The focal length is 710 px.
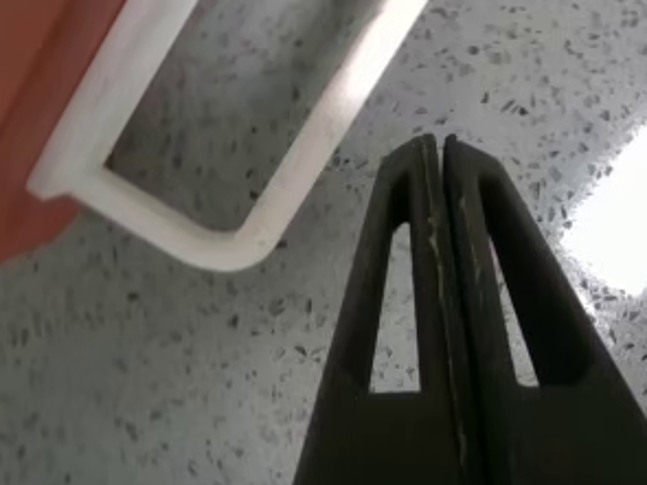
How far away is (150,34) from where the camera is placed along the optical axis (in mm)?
160

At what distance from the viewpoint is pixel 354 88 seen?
16.3cm

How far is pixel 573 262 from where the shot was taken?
0.689ft

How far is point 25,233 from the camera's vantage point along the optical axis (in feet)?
0.58

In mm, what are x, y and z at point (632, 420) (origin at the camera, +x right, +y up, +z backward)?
(33, -19, -73)

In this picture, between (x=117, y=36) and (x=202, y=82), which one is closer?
(x=117, y=36)

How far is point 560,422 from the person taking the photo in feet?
0.24

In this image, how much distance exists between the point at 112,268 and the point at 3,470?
0.247ft

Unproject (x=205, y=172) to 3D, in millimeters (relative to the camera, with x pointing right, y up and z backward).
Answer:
(-35, 21, -213)

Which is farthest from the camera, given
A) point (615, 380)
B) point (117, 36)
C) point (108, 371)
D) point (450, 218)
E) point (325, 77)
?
point (108, 371)

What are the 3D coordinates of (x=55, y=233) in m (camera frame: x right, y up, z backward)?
(-0.073, 0.003, -0.202)

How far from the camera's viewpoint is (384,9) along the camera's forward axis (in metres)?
0.16

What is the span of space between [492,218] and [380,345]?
0.383 ft

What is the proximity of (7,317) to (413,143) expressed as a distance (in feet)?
0.53

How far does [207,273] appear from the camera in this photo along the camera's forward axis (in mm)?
219

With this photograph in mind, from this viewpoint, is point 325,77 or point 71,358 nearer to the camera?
point 325,77

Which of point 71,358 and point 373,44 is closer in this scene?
point 373,44

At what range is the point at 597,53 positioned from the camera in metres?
0.20

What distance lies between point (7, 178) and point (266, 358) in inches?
3.95

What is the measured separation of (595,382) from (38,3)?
113mm

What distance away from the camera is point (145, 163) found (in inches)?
8.41

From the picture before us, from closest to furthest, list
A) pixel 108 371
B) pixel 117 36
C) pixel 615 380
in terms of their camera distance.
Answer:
pixel 615 380, pixel 117 36, pixel 108 371
